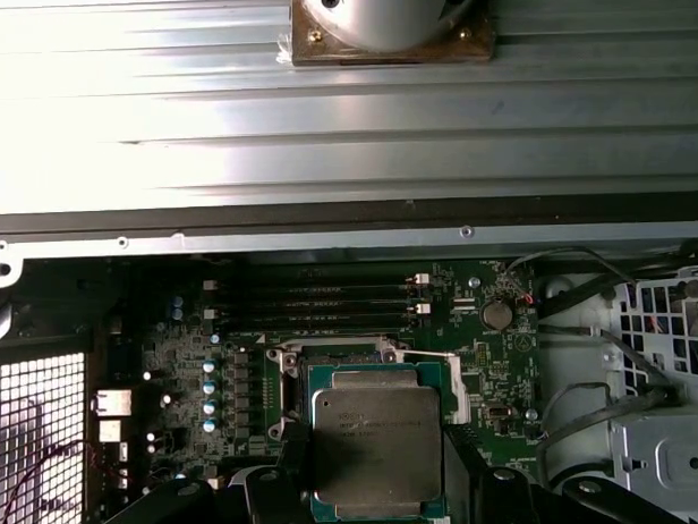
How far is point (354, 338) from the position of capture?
0.320 meters

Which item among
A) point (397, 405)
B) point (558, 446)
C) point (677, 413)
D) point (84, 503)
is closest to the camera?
point (397, 405)

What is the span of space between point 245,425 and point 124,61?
0.297 meters

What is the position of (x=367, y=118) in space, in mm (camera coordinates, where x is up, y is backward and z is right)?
(110, -345, 14)

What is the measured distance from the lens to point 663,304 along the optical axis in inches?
10.92

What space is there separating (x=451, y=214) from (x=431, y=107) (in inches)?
7.66

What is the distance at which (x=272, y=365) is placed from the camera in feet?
1.053

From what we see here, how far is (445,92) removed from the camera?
1.130 ft

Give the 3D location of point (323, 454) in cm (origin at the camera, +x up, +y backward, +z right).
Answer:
(-6.5, -15.1, -0.9)

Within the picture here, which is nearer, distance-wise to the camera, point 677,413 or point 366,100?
point 677,413

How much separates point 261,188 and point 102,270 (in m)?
0.128

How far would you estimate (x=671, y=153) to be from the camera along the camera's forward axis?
0.334m

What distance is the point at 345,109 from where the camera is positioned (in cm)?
34.6

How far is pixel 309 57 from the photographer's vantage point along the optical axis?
34.5 centimetres

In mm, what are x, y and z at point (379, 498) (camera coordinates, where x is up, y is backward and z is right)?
(-79, -149, 10)

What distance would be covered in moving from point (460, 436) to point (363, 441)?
0.107ft

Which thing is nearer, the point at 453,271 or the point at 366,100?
the point at 453,271

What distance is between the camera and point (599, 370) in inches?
12.93

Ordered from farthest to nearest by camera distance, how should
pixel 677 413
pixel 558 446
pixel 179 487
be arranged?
pixel 558 446
pixel 677 413
pixel 179 487

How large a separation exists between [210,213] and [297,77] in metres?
0.211

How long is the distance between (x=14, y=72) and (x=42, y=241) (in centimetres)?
26.9

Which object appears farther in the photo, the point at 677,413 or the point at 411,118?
the point at 411,118

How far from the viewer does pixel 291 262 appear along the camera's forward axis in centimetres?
32.6
